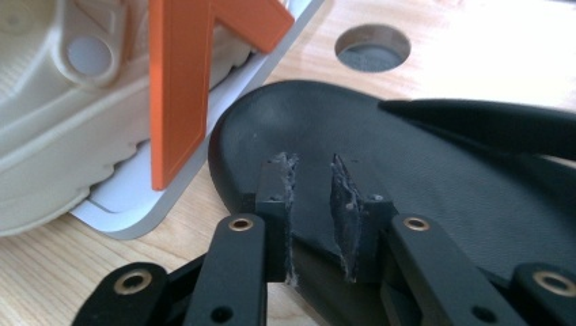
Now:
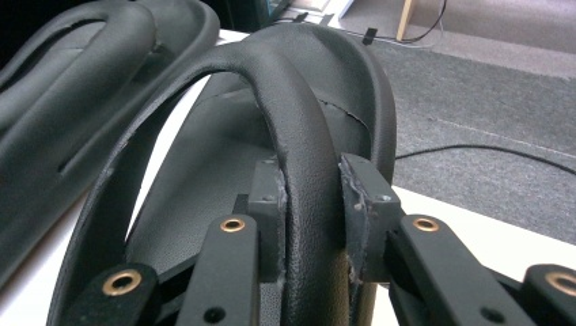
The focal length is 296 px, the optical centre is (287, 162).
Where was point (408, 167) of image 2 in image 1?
hidden
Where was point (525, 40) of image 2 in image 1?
out of view
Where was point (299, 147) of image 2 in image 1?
moved
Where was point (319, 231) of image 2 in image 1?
moved
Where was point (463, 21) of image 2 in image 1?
out of view
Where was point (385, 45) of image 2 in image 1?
out of view
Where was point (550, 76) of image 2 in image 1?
out of view
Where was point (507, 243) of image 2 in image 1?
[551, 21]
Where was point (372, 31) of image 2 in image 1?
out of view
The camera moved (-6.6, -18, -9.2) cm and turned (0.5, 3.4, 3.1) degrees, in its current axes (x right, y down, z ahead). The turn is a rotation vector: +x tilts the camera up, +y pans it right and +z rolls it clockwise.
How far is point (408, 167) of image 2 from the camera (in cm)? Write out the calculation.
Match in image 1: hidden, so can't triangulate
Depth ≈ 106.4 cm
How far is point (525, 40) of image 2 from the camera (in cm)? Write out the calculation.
Match in image 1: out of view, so can't triangulate
Depth ≈ 133.9 cm
